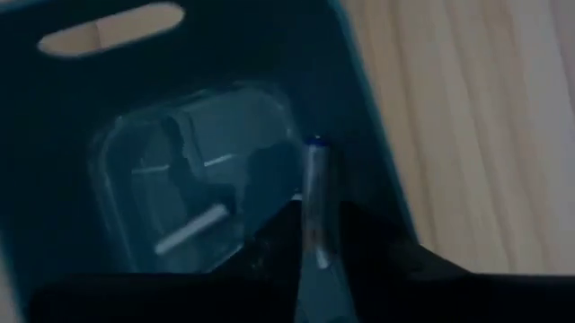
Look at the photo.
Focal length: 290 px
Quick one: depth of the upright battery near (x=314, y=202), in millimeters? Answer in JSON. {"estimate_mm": 123}
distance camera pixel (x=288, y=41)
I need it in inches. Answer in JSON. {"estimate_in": 4.8}
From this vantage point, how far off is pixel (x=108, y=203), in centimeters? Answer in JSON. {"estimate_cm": 15.6}
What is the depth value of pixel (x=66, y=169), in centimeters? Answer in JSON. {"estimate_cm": 13.7}
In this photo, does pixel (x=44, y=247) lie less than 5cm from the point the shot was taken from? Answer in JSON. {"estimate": false}
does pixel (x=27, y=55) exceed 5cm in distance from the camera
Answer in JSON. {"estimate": true}
